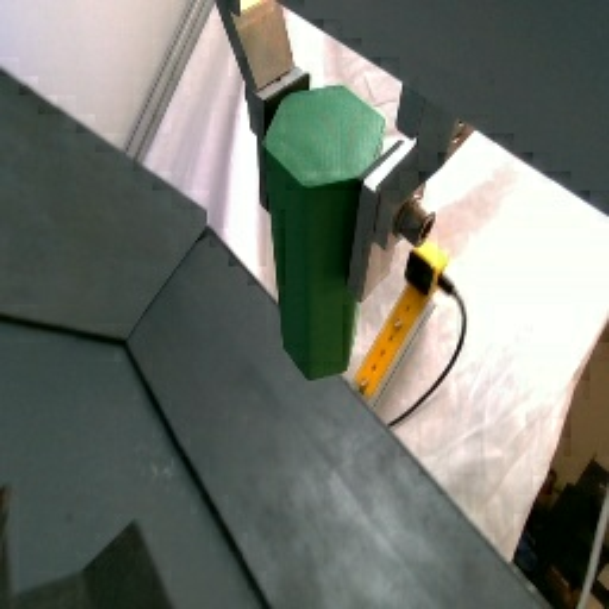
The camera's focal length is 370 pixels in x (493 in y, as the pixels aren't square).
Is distance camera to the yellow strip at <400, 322> smaller than 200 millimeters?
Options: No | Yes
Answer: No
Work out how far pixel <341, 210> is from the camera's viewpoint.
Options: 257 millimeters | 119 millimeters
Answer: 119 millimeters
How far is pixel <410, 32> from me, looking through this camera?
Options: 146 millimeters | 300 millimeters | 72 millimeters
Answer: 72 millimeters
Tell me how far into the scene pixel <270, 120> sits, measured from the camera.
Options: 133 millimeters | 300 millimeters | 451 millimeters | 200 millimeters
Answer: 133 millimeters
What distance is pixel <36, 36> from the camera at?
Options: 515 millimeters | 734 millimeters | 361 millimeters | 254 millimeters
Answer: 734 millimeters
I'd like the distance from the camera to pixel <424, 398>.
Options: 816 millimeters | 1264 millimeters | 527 millimeters
Answer: 527 millimeters
